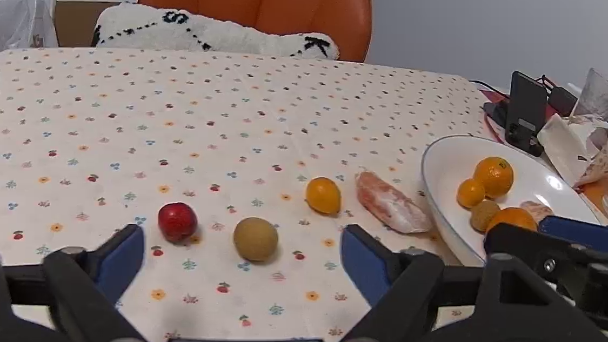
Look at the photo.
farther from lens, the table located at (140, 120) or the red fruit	The table.
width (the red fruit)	0.9 inches.
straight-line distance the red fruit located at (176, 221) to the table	5.6 inches.
